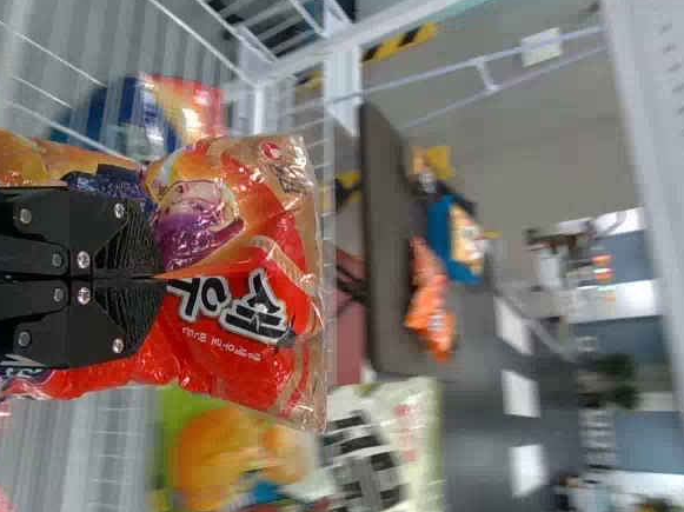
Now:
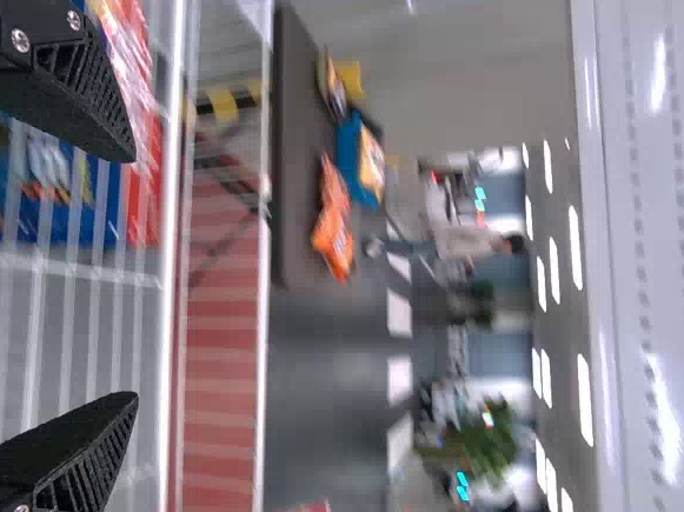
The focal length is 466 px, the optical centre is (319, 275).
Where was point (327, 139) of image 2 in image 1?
[418, 222]
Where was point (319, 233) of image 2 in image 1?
[414, 313]
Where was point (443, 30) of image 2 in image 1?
[527, 103]
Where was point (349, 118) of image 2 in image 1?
[438, 198]
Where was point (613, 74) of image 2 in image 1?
[679, 143]
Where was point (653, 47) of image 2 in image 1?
out of view
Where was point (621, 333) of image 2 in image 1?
out of view
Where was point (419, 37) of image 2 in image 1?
[504, 113]
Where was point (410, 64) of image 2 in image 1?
[497, 139]
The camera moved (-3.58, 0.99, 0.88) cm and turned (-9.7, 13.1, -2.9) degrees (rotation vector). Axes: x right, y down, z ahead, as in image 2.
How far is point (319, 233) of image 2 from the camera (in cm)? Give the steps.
In image 1: (414, 313)
Lens distortion: small
Corrected for the turn = (414, 313) rotated by (9.7, -13.1, 2.9) degrees = (306, 236)
Shift in x = 306 - 319 = -13 px
Pixels from centre = 306 - 319 = -13 px
Depth = (focal length · move right - pixels from centre · move ahead) / shift = (466 · (-3.58) - (-13) · 0.88) / (-13) = (-1668.28 - (-11.44)) / (-13) = -1656.84 / (-13) = 127.4 cm
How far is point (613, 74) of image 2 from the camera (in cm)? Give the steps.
In image 1: (679, 143)
Lens distortion: small
Corrected for the turn = (679, 143) rotated by (9.7, -13.1, 2.9) degrees = (554, 92)
Shift in x = 554 - 613 = -59 px
Pixels from centre = 554 - 319 = 235 px
Depth = (focal length · move right - pixels from centre · move ahead) / shift = (466 · (-3.58) - 235 · 0.88) / (-59) = (-1668.28 - 206.8) / (-59) = -1875.08 / (-59) = 31.8 cm
